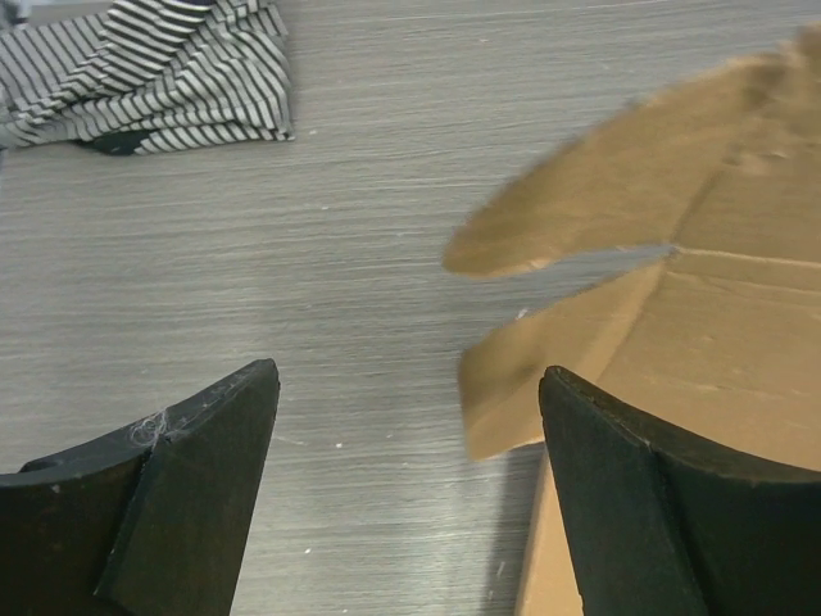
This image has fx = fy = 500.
What's the sideways correction so the jaws line up with the striped cloth near (146, 76)? Roughly is fine.
=> 22 centimeters to the left
Forward distance along the gripper's pointing direction, fingertips to the striped cloth near (146, 76)? Roughly is fine.
=> 33 centimeters
